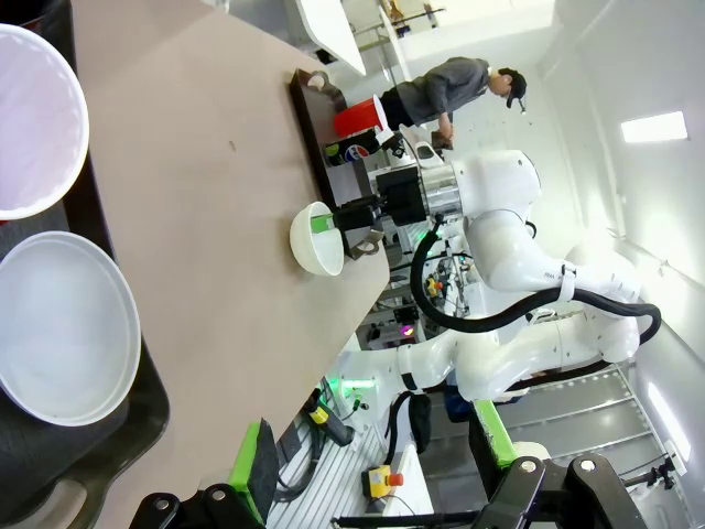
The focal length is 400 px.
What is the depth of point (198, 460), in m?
0.354
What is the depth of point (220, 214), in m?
0.472
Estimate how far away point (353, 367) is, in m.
1.014
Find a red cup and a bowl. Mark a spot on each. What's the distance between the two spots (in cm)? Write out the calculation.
Red cup: pixel (364, 116), depth: about 85.6 cm
Bowl: pixel (320, 252), depth: about 61.7 cm
Gap across the image: about 33.3 cm
Depth gap = 85.6 - 61.7 = 23.9 cm
Straight-line distance = sqrt(gap across the image^2 + depth gap^2) = sqrt(33.3^2 + 23.9^2) = 41.0 cm
